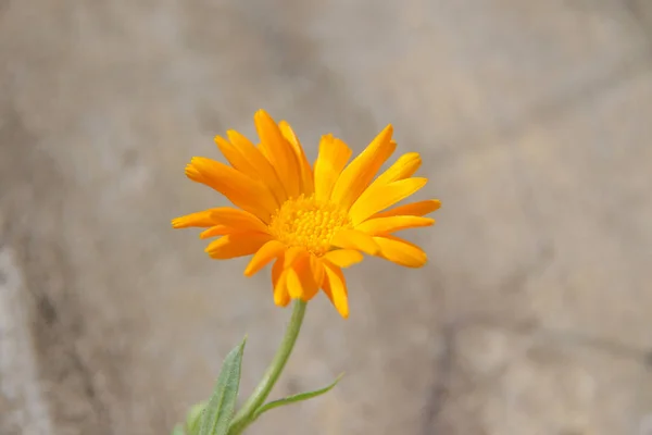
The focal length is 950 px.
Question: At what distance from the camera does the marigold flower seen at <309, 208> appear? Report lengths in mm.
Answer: 175 mm

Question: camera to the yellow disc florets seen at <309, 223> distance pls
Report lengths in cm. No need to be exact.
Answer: 17 cm

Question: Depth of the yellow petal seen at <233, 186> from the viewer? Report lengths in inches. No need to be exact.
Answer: 6 in

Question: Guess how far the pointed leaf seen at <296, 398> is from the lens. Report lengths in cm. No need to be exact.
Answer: 18 cm

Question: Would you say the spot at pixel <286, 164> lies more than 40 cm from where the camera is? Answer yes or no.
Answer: no

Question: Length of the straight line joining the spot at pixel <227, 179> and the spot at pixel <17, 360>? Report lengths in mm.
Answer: 105 mm

